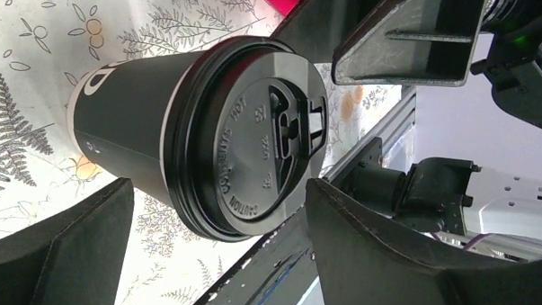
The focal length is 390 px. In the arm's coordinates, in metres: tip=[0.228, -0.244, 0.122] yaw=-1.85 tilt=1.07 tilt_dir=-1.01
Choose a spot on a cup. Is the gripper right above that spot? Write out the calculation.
Cup: pixel (204, 141)
Going straight down, the gripper lands at: (220, 181)
Gap right in the picture: about -0.018 m
Gap up in the picture: about 0.019 m
Picture right, in the arm's axes = (cos(yaw), sin(yaw)) = (cos(-1.85), sin(-1.85)) = (-0.276, -0.961)
Picture up, in the arm's axes = (-sin(yaw), cos(yaw)) = (0.961, -0.276)
Move = gap right * picture right + gap up * picture up = -0.018 * (-0.276, -0.961) + 0.019 * (0.961, -0.276) = (0.023, 0.012) m
Target = tip + move = (0.228, -0.244) + (0.023, 0.012) = (0.251, -0.232) m
Length of the move = sqrt(0.023^2 + 0.012^2) = 0.026 m
Lined up (within 0.02 m)? 0.026 >= 0.02, so no
